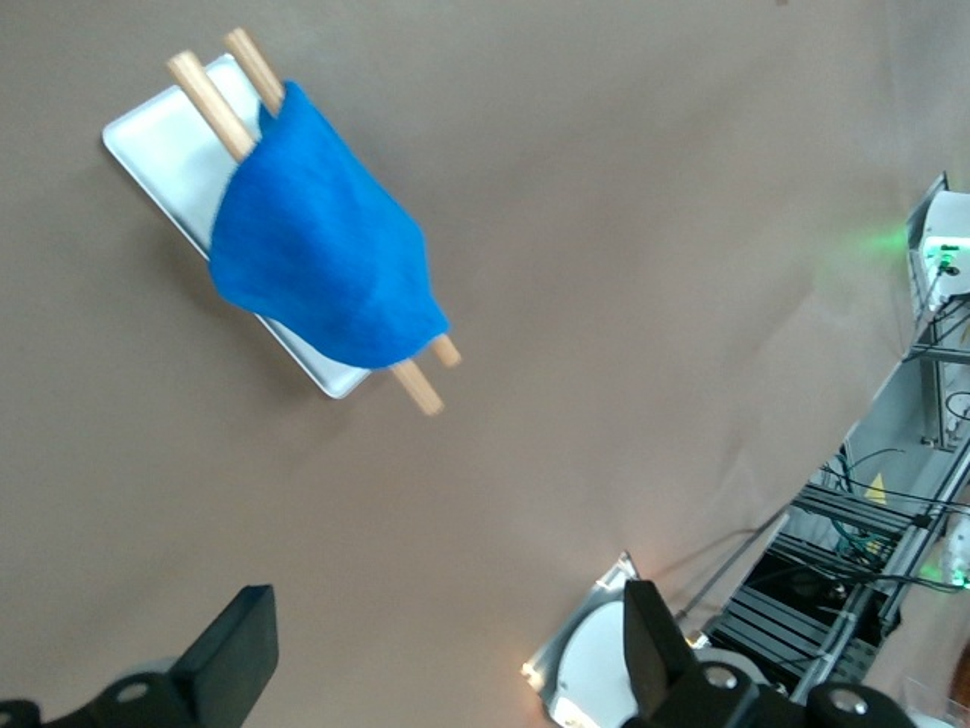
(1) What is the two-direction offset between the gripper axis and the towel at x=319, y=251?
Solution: Left by 8.4 cm; up by 11.4 cm.
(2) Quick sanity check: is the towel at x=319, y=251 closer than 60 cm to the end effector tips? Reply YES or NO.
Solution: YES.
